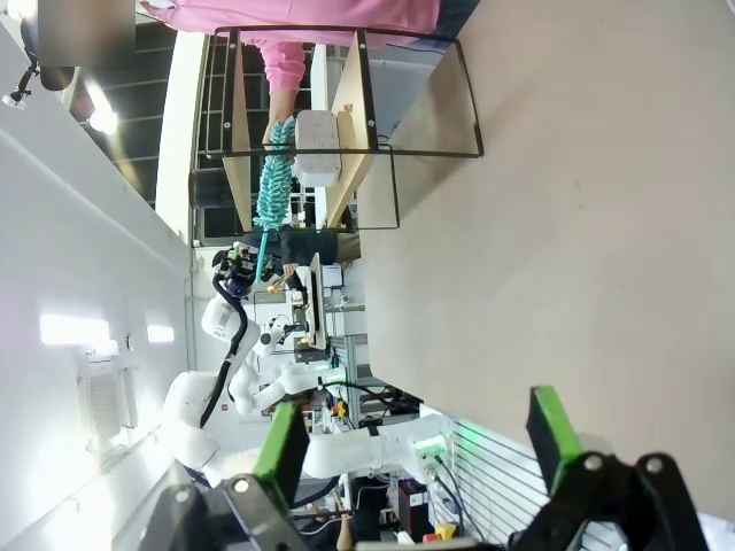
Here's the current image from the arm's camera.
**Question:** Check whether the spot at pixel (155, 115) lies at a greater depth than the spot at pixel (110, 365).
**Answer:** Yes

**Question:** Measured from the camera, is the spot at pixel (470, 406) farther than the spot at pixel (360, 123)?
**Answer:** Yes

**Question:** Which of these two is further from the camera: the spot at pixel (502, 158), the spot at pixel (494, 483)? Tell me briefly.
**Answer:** The spot at pixel (494, 483) is further away.

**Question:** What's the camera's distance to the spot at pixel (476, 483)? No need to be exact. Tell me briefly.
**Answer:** Roughly 840 mm.

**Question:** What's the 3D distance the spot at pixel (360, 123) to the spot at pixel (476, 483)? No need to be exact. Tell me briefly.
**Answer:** About 771 mm apart.

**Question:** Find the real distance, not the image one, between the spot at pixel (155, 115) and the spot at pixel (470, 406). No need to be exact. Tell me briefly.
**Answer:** roughly 5741 mm

